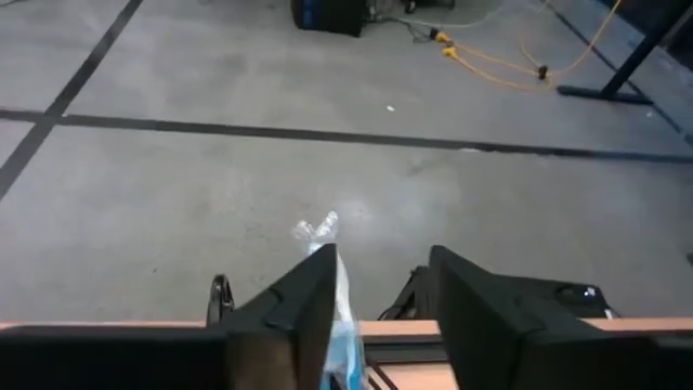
In this picture, how far from the camera is point [338, 67]?
A) 1.38 metres
B) 3.44 metres
C) 5.43 metres
D) 2.18 metres
=> D
I'd like the distance from the camera to point [278, 182].
A) 4.13 metres
B) 1.50 metres
C) 2.49 metres
=> B
Which is closer: point [526, 74], point [497, 147]?
A) point [526, 74]
B) point [497, 147]
=> B
Which is the far one, point [343, 192] or point [642, 199]?
A) point [343, 192]
B) point [642, 199]
=> B
How far is point [489, 251] from me, looking through this camera?
A) 0.52 metres
B) 0.74 metres
C) 1.04 metres
D) 1.47 metres
=> D
